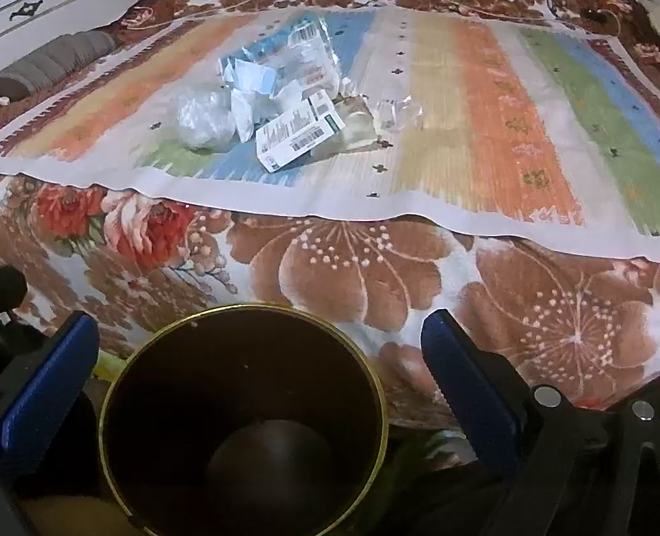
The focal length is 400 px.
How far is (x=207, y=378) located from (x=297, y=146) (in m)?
0.281

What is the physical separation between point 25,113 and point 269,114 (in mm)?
597

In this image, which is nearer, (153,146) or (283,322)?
(283,322)

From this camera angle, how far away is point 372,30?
791 millimetres

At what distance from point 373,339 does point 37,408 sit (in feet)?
1.061

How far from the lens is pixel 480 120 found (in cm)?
51.0

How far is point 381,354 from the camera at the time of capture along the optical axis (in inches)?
15.02

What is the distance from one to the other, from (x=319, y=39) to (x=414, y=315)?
356mm

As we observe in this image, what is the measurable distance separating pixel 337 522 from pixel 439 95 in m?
0.566

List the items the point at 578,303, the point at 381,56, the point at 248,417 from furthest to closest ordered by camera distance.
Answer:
the point at 381,56 → the point at 248,417 → the point at 578,303

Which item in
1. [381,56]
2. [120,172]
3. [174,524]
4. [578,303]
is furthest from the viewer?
[381,56]

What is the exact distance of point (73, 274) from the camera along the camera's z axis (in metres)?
0.485

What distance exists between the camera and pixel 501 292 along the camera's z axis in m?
0.325

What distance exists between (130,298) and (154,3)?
128.1 cm

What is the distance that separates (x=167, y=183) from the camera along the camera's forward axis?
1.389ft

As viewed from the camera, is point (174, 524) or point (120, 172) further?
point (120, 172)

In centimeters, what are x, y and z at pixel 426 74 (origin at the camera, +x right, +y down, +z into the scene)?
(17.8, -32.2, 61.8)

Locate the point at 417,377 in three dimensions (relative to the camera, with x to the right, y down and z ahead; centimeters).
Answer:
(8.9, 11.0, 38.5)

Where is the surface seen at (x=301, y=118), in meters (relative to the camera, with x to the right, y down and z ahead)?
(-0.028, -0.164, 0.417)

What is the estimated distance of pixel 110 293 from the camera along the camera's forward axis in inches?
19.47

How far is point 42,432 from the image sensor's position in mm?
70

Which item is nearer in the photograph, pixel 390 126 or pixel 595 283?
pixel 595 283

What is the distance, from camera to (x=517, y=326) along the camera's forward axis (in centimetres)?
32.1
